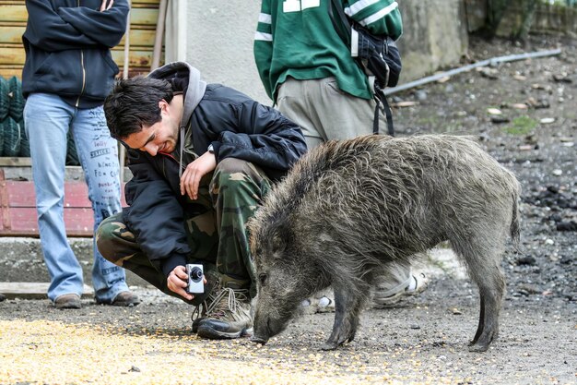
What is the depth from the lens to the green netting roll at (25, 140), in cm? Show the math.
Edges: (23, 119), (24, 157)
Physical size across the line of sight ≈ 28.7 cm
Apparent size = sqrt((24 - 23)^2 + (157 - 119)^2) = 38 px
Focal length ≈ 1470 px
Distance from the camera = focal length * physical size / apparent size = 1470 * 28.7 / 38 = 1110.2 cm
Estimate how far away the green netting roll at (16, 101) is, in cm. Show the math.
Edges: (16, 76), (16, 122)
Physical size across the line of sight ≈ 34.6 cm
Apparent size = 122 - 76 = 46 px
Distance from the camera = focal length * physical size / apparent size = 1470 * 34.6 / 46 = 1105.7 cm
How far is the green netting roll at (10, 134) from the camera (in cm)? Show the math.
Edges: (10, 116), (10, 156)
Physical size across the line of sight ≈ 30.1 cm
Apparent size = 156 - 116 = 40 px
Distance from the camera = focal length * physical size / apparent size = 1470 * 30.1 / 40 = 1106.2 cm
